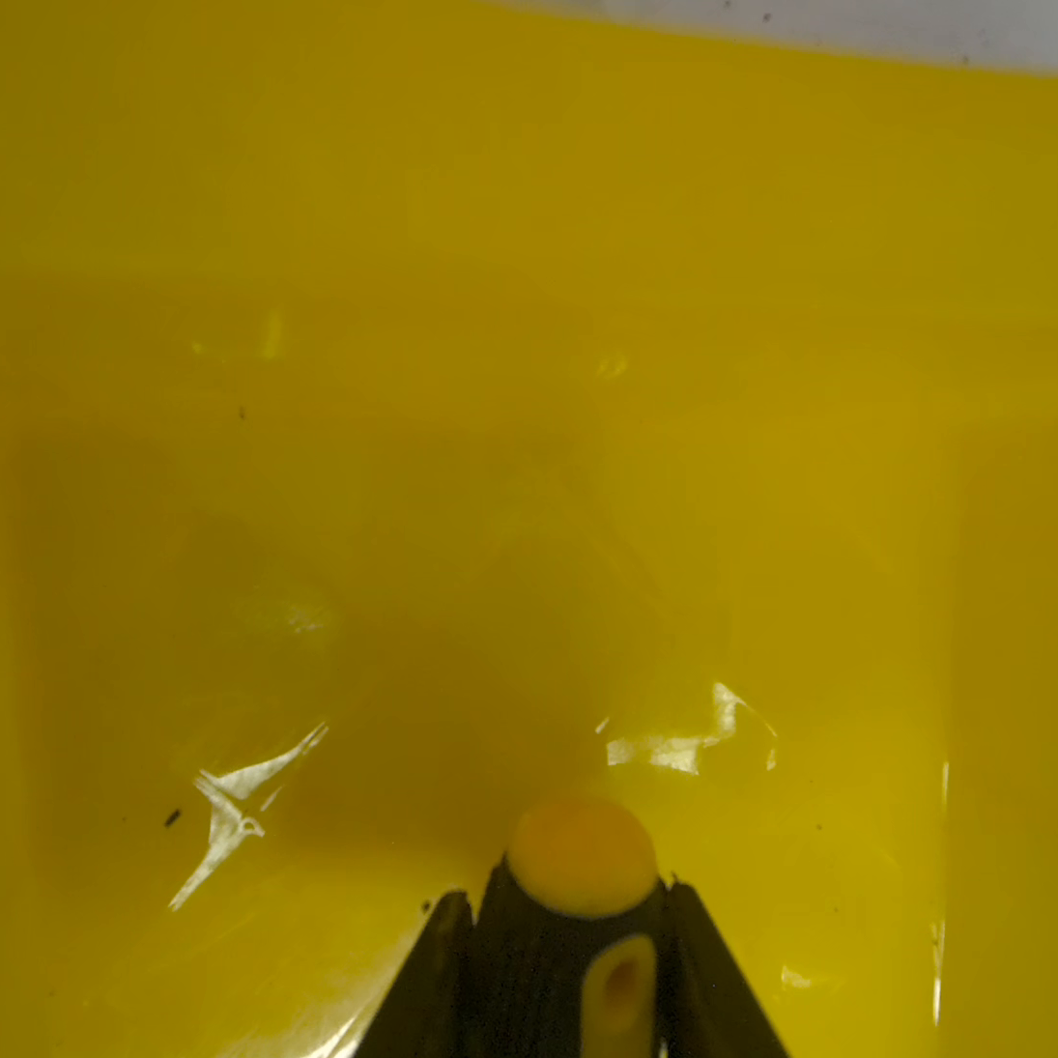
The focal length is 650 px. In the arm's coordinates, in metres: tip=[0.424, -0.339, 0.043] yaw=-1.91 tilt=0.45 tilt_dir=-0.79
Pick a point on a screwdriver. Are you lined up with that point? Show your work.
Screwdriver: pixel (571, 963)
Where the gripper would land: (568, 937)
Offset right in the picture ≈ -0.004 m
Offset up in the picture ≈ 0.009 m (measured in the arm's xy plane; from this camera angle, the point appears below the landing spot)
Picture right, in the arm's axes = (cos(yaw), sin(yaw)) = (cos(-1.91), sin(-1.91)) = (-0.333, -0.943)
Picture up, in the arm's axes = (-sin(yaw), cos(yaw)) = (0.943, -0.333)
Move = offset right × picture right + offset up × picture up = -0.004 × (-0.333, -0.943) + 0.009 × (0.943, -0.333) = (0.010, 0.001) m
Goal = tip + move = (0.424, -0.339) + (0.010, 0.001) = (0.434, -0.338) m
Length of the move = √(0.010² + 0.001²) = 0.010 m
Lined up (within 0.02 m)? 0.010 < 0.02, so yes
